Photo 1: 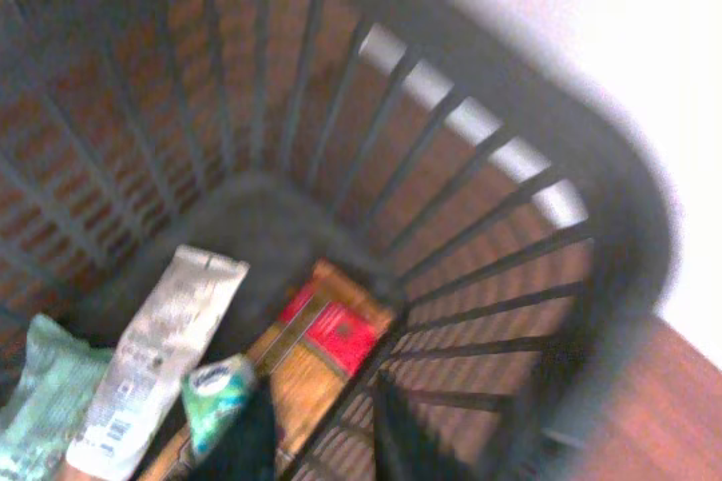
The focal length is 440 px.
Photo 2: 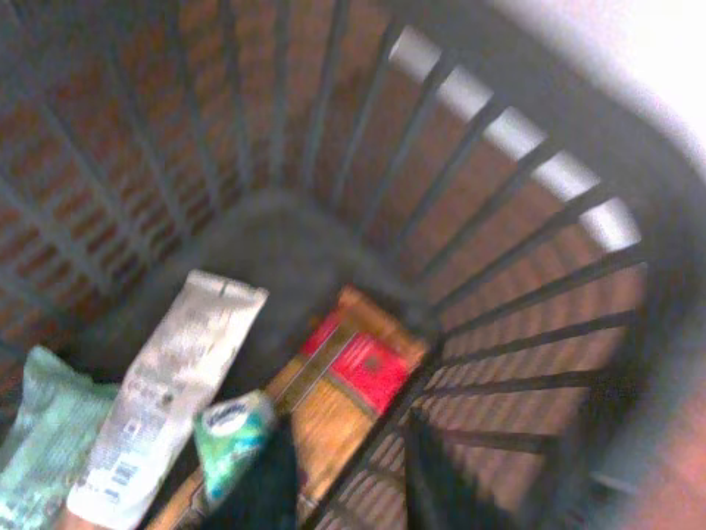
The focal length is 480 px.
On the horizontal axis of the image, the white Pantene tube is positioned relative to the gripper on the left.
